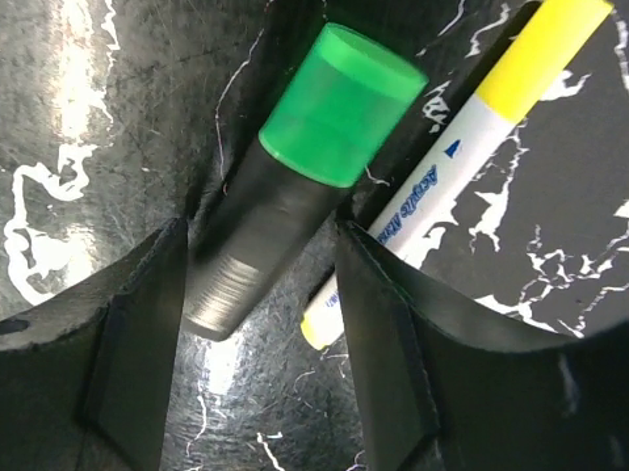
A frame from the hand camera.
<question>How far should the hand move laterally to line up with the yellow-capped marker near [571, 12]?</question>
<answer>Right by 67 mm.</answer>
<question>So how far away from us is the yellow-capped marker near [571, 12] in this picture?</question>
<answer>107 mm.</answer>
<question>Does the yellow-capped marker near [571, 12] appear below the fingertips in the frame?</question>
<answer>No.</answer>
